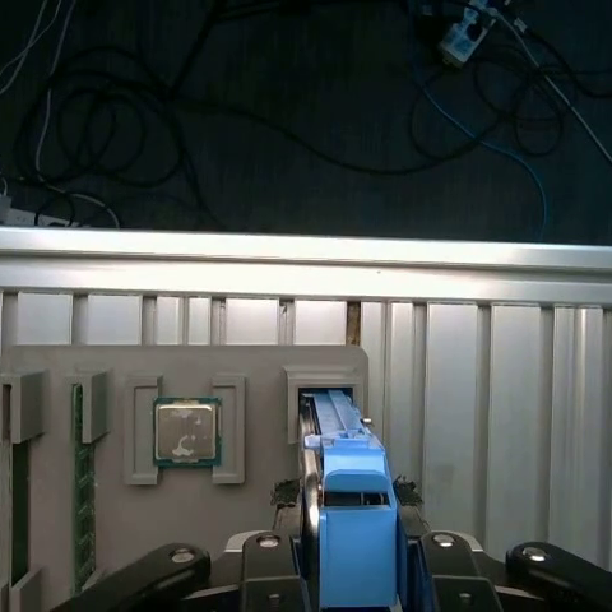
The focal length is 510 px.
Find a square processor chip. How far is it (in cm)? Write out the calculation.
Position in the image: (188, 431)
Edges: (153, 432), (219, 432)
Apparent size = 219 − 153 = 66 px
Physical size ≈ 3.5 cm
Distance from the camera = focal length × physical size ÷ apparent size = 510 × 3.5 ÷ 66 = 27.0 cm
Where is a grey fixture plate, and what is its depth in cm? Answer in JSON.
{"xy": [258, 364], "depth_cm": 28.7}
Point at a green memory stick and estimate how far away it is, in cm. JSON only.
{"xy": [78, 473], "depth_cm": 25.7}
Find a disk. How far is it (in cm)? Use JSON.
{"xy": [356, 509], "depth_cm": 13.4}
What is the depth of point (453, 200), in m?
1.12
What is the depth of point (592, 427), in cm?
30.7
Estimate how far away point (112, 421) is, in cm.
27.9
